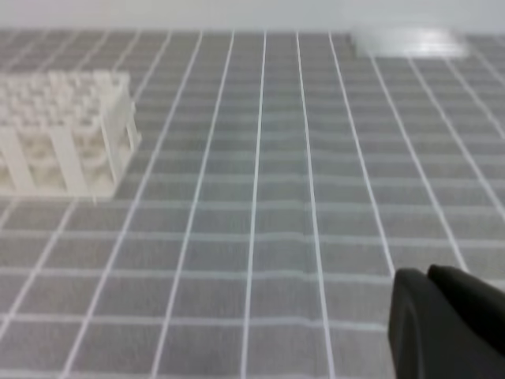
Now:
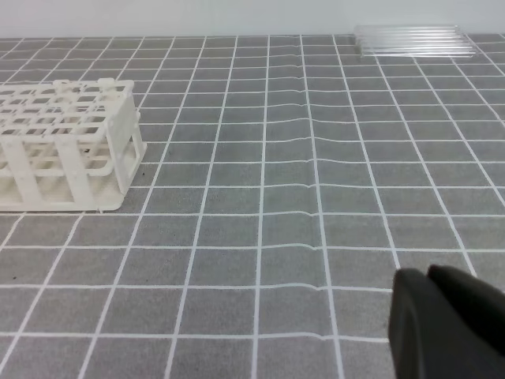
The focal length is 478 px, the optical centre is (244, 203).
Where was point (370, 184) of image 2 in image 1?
[363, 178]
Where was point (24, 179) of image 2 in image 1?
[18, 169]
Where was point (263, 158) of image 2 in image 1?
[257, 152]
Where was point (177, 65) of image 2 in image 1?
[173, 60]
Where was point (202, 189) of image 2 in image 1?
[195, 182]
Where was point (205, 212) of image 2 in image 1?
[198, 203]
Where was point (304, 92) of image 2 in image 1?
[299, 88]
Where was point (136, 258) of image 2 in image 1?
[128, 246]
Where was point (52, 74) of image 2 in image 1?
[48, 66]
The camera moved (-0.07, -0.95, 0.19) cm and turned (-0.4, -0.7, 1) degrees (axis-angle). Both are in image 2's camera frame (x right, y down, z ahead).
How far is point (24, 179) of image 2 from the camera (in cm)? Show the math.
Same point in image 1: (18, 169)
Lens distortion: small
With the camera's turn undone = (18, 169) rotated by (0.4, 0.7, -1) degrees = (24, 170)
Shift in y = 170 - 179 = -9 px, too small to triangulate
Estimated depth: about 36.7 cm
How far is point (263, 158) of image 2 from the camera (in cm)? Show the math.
Same point in image 1: (257, 152)
Lens distortion: small
With the camera's turn undone = (257, 152) rotated by (0.4, 0.7, -1) degrees = (262, 148)
Shift in y = 148 - 158 = -10 px
Pixels from centre = 148 - 203 = -55 px
Depth = (focal length * move down - pixels from centre * move ahead) / shift = (478 * (-0.95) - (-55) * 0.19) / (-10) = (-454.1 - (-10.45)) / (-10) = -443.65 / (-10) = 44.4 cm
